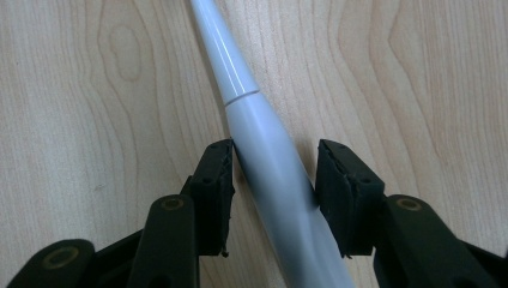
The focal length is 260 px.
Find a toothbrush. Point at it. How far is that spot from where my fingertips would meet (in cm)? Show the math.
Where the fingertips would meet: pixel (273, 163), depth: about 11.2 cm
Toothbrush: pixel (295, 225), depth: about 8.9 cm
Forward = object depth - fingertip depth = 8.9 - 11.2 = -2.3 cm
Right of the fingertips: about 0.5 cm
Down from the fingertips: about 1.9 cm
Total distance = sqrt(forward^2 + right^2 + down^2) = sqrt((-2.3)^2 + 0.5^2 + 1.9^2) = 3.0 cm
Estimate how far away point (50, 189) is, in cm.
11.3
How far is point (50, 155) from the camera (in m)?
0.113
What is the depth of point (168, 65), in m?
0.116
